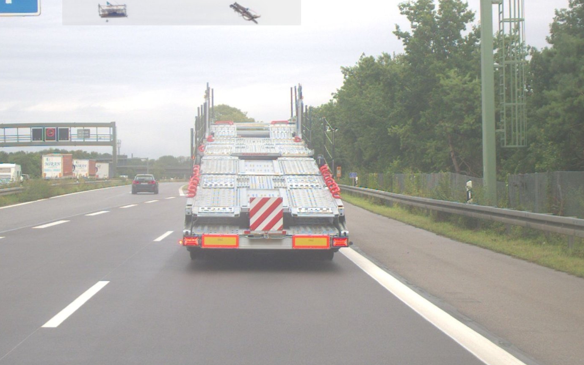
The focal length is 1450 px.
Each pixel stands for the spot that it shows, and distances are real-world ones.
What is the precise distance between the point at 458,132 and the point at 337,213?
177 ft

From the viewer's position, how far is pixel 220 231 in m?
21.3

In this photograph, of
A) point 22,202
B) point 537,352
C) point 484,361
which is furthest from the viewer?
point 22,202

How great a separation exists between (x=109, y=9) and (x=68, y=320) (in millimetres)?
30336

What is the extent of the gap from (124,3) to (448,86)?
127ft

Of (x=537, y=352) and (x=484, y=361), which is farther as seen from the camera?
(x=537, y=352)

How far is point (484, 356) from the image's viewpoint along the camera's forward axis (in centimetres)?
1197

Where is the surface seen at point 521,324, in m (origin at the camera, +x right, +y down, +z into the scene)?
(2.27, 1.40, 14.41)

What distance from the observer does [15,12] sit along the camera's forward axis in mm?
43751

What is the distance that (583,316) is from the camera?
608 inches

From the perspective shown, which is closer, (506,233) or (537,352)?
(537,352)

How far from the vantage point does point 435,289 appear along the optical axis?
18.9 m

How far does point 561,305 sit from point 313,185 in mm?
8672

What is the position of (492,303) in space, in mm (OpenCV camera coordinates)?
(2300, 1387, 16751)

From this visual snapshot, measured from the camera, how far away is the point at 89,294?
1729 centimetres

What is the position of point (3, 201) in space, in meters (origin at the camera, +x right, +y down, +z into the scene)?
(-12.18, 0.81, 60.81)

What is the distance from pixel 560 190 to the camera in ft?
114

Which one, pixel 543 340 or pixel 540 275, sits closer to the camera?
pixel 543 340

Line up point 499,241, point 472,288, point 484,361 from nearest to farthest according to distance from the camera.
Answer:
point 484,361 < point 472,288 < point 499,241

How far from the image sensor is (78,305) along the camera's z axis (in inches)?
629

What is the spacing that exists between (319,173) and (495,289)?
25.3ft

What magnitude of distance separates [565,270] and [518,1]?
23917 mm

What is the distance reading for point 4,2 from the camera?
43.7m
